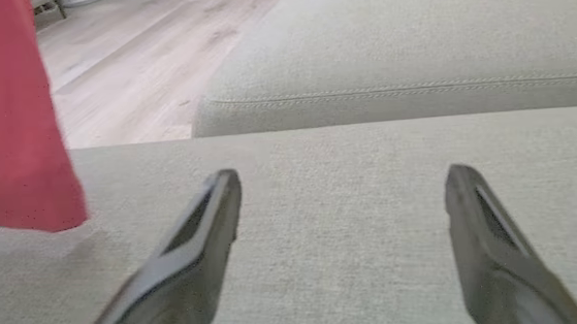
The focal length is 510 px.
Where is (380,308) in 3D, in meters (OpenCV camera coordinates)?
(0.038, 0.060, 0.209)

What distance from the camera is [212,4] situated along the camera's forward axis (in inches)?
101.75

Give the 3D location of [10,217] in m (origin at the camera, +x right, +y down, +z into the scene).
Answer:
(-0.139, 0.028, 0.270)

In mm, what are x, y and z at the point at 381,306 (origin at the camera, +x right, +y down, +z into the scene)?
(39, 60, 210)

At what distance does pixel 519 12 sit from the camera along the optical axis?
22.31 inches

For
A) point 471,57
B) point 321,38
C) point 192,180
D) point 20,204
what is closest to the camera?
point 20,204

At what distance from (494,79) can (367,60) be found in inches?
5.41

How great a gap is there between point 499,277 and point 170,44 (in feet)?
6.909

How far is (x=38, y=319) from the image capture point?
9.78 inches

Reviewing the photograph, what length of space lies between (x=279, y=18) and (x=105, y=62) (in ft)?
4.780

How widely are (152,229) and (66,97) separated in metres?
1.614

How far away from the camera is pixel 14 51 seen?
260 millimetres

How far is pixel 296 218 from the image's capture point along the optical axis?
0.906ft

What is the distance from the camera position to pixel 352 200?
11.04 inches

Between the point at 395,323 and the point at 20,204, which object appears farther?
the point at 20,204

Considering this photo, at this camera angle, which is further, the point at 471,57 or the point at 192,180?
the point at 471,57

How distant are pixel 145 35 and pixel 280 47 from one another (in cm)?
179.4

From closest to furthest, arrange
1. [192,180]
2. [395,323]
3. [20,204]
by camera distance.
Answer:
[395,323] < [20,204] < [192,180]

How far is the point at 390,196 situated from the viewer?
0.908 feet

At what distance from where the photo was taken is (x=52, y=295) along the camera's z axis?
263mm

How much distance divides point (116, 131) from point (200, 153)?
3.655 ft

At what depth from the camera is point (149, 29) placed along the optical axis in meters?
2.346

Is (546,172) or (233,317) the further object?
(546,172)
